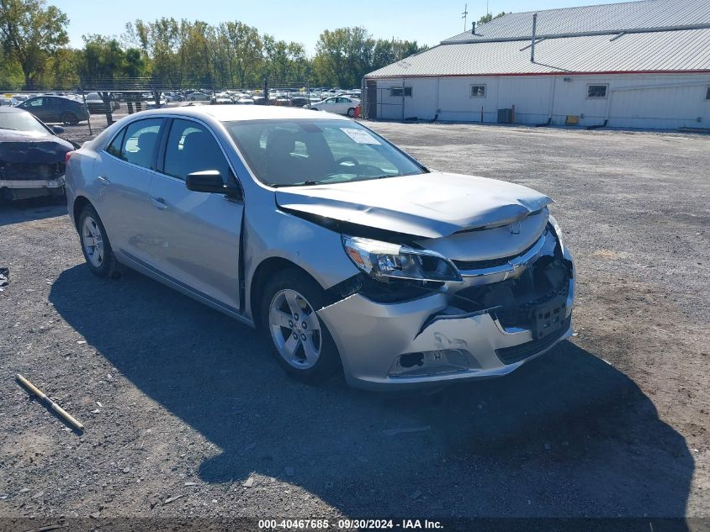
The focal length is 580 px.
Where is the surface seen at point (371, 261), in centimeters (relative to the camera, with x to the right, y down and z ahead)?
(9, -2, 322)

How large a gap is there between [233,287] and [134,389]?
3.07 ft

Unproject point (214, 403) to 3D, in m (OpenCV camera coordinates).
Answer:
(-0.89, 0.87, 3.65)

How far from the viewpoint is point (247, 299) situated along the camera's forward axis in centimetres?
400

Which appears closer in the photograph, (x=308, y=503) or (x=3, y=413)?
(x=308, y=503)

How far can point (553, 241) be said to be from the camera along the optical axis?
397 centimetres

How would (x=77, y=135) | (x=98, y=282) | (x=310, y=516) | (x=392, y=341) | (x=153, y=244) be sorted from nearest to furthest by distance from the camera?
(x=310, y=516), (x=392, y=341), (x=153, y=244), (x=98, y=282), (x=77, y=135)

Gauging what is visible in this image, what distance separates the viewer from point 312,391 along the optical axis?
377 centimetres

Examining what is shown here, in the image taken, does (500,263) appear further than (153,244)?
No

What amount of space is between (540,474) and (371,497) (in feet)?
2.86

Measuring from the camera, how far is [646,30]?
3570 cm

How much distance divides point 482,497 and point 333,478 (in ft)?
2.43

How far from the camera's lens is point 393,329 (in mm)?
3145

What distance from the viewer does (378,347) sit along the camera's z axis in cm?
323

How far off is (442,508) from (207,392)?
1762 mm

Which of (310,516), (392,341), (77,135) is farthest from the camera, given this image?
(77,135)

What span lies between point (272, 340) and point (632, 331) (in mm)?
2845

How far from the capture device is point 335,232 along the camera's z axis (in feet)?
11.2

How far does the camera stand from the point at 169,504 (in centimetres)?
279

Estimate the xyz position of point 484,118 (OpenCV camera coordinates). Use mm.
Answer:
(8251, -9400, 36881)

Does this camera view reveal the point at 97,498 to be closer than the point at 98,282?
Yes

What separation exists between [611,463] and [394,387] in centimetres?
119

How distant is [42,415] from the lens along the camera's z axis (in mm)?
3540
